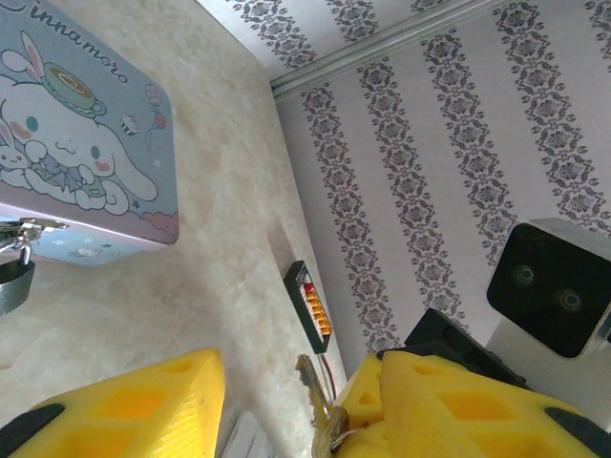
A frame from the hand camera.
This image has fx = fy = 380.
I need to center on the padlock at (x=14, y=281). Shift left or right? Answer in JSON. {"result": "left"}
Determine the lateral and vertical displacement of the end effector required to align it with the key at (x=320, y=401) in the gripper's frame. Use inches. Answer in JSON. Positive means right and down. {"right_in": 0.2, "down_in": 0.6}
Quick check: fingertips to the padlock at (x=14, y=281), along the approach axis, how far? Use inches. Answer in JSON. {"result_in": 3.8}
